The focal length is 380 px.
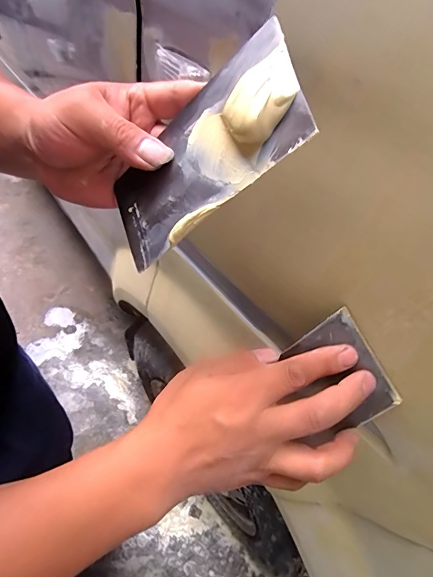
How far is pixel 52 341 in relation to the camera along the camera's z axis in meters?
1.44

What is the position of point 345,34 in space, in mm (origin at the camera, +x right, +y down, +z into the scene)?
(66, -130, 195)

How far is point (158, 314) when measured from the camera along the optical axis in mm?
548

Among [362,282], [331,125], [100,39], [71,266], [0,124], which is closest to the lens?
[331,125]

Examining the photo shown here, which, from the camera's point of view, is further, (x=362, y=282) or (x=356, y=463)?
(x=356, y=463)

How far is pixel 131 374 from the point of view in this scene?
1355 millimetres

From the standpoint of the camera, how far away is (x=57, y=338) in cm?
144.7

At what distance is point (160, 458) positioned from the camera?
0.24 m

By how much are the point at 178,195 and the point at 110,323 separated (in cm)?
134.8

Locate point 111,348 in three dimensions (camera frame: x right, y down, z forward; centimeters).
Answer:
(-38.8, 22.3, 141.6)

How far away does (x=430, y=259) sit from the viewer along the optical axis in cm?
20.3

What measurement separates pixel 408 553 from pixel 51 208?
2.05m

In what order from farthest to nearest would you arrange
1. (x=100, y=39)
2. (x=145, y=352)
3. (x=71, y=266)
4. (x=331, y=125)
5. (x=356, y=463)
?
(x=71, y=266), (x=145, y=352), (x=100, y=39), (x=356, y=463), (x=331, y=125)

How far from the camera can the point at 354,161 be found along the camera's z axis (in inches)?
8.54

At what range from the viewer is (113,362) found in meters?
1.38

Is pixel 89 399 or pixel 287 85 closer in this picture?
pixel 287 85

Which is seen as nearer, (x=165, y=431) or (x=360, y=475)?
(x=165, y=431)

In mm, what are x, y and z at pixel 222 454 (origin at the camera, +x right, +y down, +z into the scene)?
(4, 105, 241)

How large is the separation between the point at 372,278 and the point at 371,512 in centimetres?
25.6

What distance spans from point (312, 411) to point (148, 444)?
106mm

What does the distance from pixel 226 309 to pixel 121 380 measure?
1.03m

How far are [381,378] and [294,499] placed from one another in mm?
258

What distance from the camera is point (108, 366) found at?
136.8 centimetres
